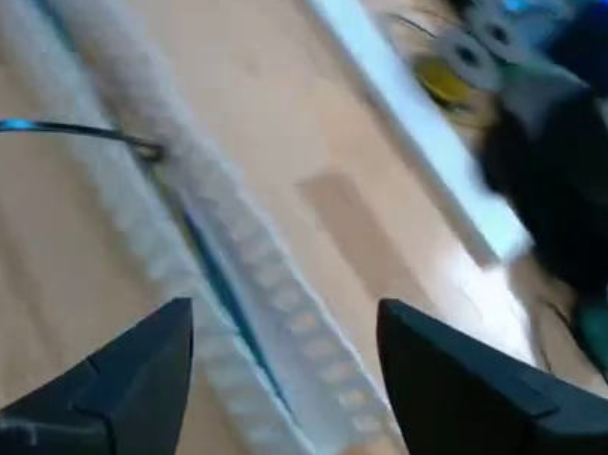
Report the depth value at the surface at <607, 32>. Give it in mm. ~2752 millimeters.
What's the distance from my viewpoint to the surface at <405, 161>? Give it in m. ~0.38 meters.
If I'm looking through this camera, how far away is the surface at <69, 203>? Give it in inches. ~9 inches.
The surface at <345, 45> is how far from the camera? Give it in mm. ~405 millimeters.
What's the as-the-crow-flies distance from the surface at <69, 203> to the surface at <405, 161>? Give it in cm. ~24 centimeters.
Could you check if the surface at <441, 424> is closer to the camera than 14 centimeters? Yes.
